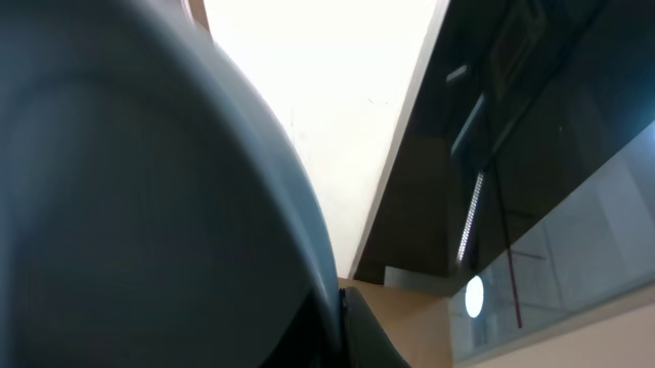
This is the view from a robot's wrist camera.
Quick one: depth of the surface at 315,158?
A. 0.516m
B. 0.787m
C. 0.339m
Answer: B. 0.787m
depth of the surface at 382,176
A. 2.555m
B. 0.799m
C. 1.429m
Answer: B. 0.799m
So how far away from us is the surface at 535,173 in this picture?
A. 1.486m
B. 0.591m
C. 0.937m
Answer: C. 0.937m
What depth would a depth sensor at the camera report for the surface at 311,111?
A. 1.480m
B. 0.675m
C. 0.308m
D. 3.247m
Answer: B. 0.675m
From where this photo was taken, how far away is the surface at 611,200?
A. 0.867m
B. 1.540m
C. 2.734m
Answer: A. 0.867m
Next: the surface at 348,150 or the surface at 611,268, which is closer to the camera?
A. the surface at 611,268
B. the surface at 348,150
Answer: B. the surface at 348,150
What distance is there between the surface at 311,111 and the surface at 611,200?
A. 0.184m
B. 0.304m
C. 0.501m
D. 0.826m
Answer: D. 0.826m
